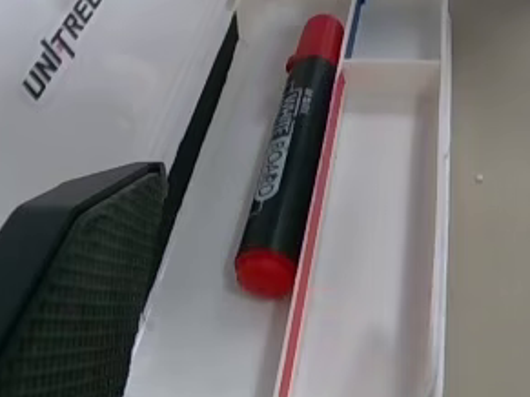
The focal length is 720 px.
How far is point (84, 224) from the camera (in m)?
0.07
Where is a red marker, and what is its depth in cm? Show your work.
Pixel: (285, 183)
Edges: (268, 149), (319, 163)
Size in pixels = √((319 − 268)² + (163 − 149)²) = 53 px
Physical size ≈ 1.6 cm
Depth = focal length × physical size ÷ size in pixels = 720 × 1.6 ÷ 53 = 21.7 cm
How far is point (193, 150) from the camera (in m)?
0.23
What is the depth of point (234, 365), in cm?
18.0
